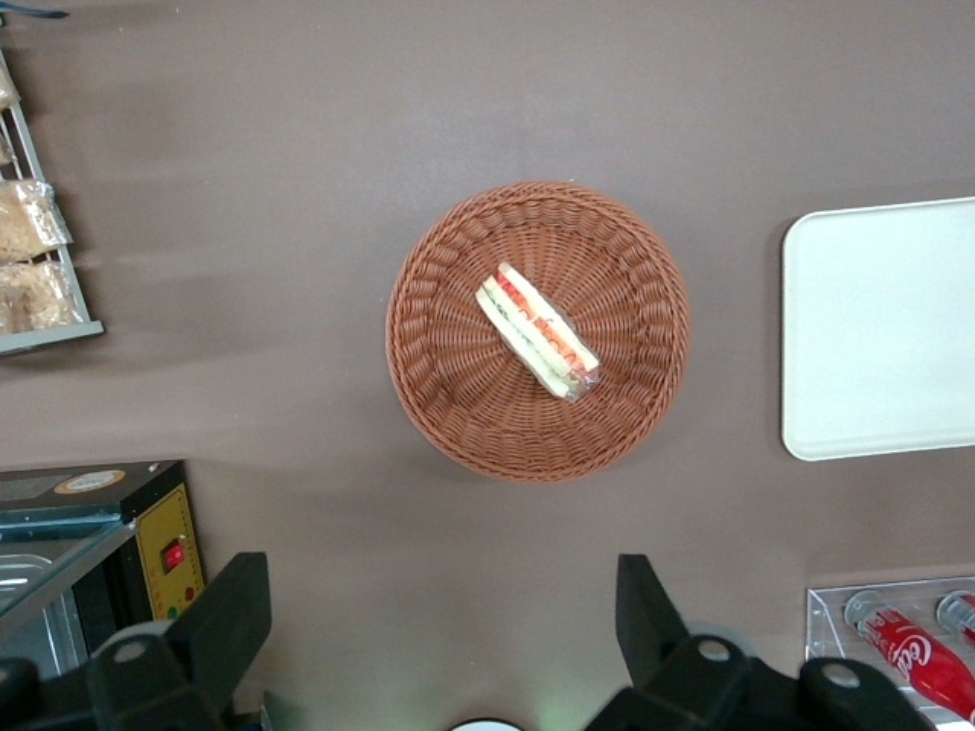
I'm the arm. In my wrist camera, how far is the sandwich located at (538,331) above or below where I'm pointing? A rough figure will do. Use a full sentence. -> The up/down offset of the sandwich located at (538,331) from the tool axis, in the end effector's frame, is 1 inch up.
How far laterally do the gripper fingers have to travel to be aligned with the sandwich located at (538,331)? A rough figure will do. Use a full sentence. -> To be in line with the sandwich located at (538,331), the fingertips should slide 2 inches to the right.
The sandwich located at (538,331) — how far ahead of the fingertips along the approach axis? A rough figure will do. Use a full sentence. -> Projected onto the approach axis, the distance from the fingertips to the sandwich located at (538,331) comes to 15 inches.
